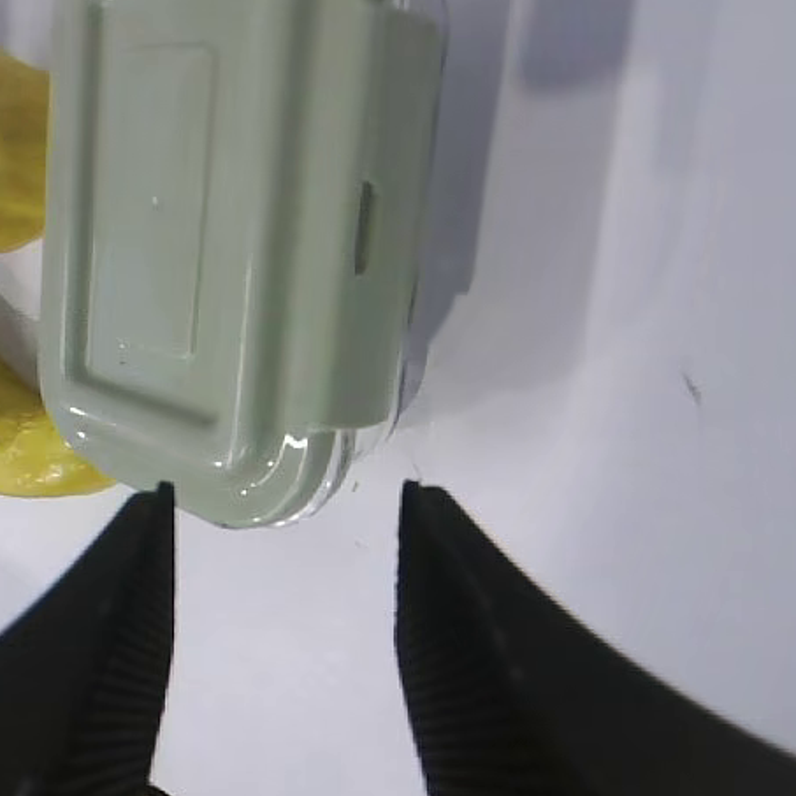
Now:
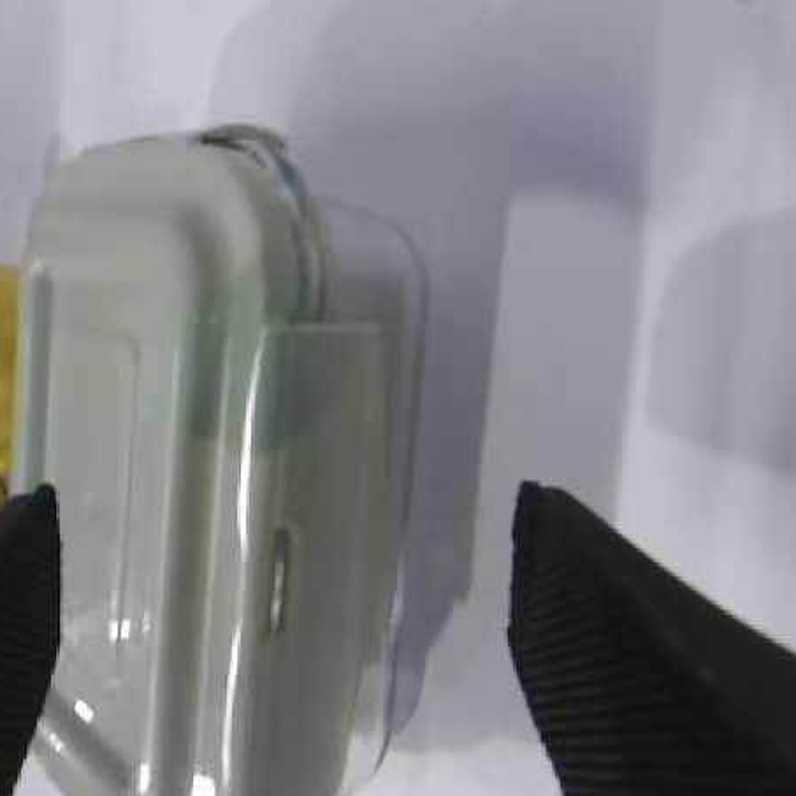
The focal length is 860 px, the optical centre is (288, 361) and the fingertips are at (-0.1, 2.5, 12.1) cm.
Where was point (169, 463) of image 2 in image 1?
[265, 136]
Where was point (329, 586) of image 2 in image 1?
[395, 240]
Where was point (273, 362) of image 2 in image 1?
[368, 33]
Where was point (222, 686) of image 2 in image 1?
[316, 314]
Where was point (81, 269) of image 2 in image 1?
out of view
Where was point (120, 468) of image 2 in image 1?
[196, 164]
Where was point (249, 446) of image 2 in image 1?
[346, 107]
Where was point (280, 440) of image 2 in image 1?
[370, 103]
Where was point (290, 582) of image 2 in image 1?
[371, 230]
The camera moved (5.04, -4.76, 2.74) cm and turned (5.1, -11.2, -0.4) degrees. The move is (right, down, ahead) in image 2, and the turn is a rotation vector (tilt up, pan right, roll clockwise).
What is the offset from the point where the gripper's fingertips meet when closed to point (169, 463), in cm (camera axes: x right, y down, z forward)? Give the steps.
In image 1: (265, 136)
Lens distortion: small
Without the rotation = (265, 136) rotated by (-5.1, 11.2, 0.4) degrees = (435, 214)
Shift in x = 435 - 169 = 266 px
Pixels from centre = 435 - 288 = 147 px
Depth = (focal length * move right - pixels from centre * move ahead) / shift = (860 * 5.04 - 147 * 2.74) / 266 = (4334.4 - 402.78) / 266 = 3931.62 / 266 = 14.8 cm
Right of the camera = (x - centre x) * depth / focal length = (169 - 288) * 14.8 / 860 = -2.0 cm
Down from the camera = (y - centre y) * depth / focal length = (463 - 361) * 14.8 / 860 = 1.8 cm
Offset = (right, down, depth) - fingertips = (-2.0, 1.8, 14.8) - (-0.1, 2.5, 12.1) = (-1.9, -0.7, 2.7) cm
If I closed now, would that point be between the fingertips? no
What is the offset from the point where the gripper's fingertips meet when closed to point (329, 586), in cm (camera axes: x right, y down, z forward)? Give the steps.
In image 1: (395, 240)
Lens distortion: small
Without the rotation = (395, 240) rotated by (-5.1, 11.2, 0.4) degrees = (571, 315)
Shift in y = 315 - 586 = -271 px
Pixels from centre = 315 - 361 = -46 px
Depth = (focal length * move down - pixels from centre * move ahead) / shift = (860 * (-4.76) - (-46) * 2.74) / (-271) = (-4093.6 - (-126.04)) / (-271) = -3967.56 / (-271) = 14.6 cm
Right of the camera = (x - centre x) * depth / focal length = (329 - 288) * 14.6 / 860 = 0.7 cm
Down from the camera = (y - centre y) * depth / focal length = (586 - 361) * 14.6 / 860 = 3.8 cm
Offset = (right, down, depth) - fingertips = (0.7, 3.8, 14.6) - (-0.1, 2.5, 12.1) = (0.8, 1.3, 2.5) cm
If I closed now, would that point be between the fingertips? no
